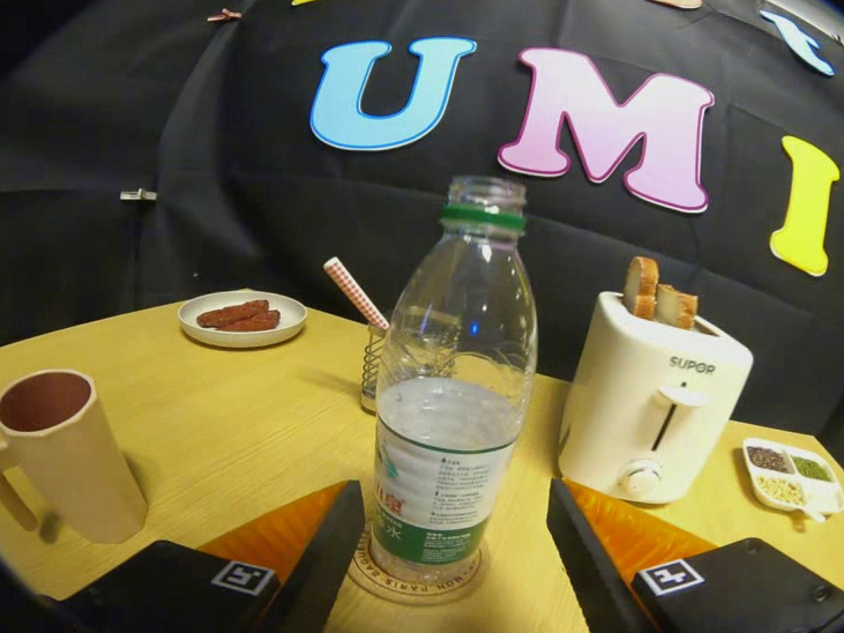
In a photo editor, should I drag the plastic bottle located at <458, 352> left or right to bring it horizontally closer to the white toaster? Right.
With a depth crop keeping only points closer than some threshold, which of the plastic bottle located at <458, 352> or the white toaster could be kept while the other is removed? The plastic bottle.
Would a camera move just long enough to touch the white toaster be too short to touch the plastic bottle located at <458, 352>? No.
If the white toaster and the plastic bottle located at <458, 352> were swept rightward together in the camera's view, which of the white toaster or the plastic bottle located at <458, 352> would be at the back, liable to be bumped from behind? The plastic bottle.
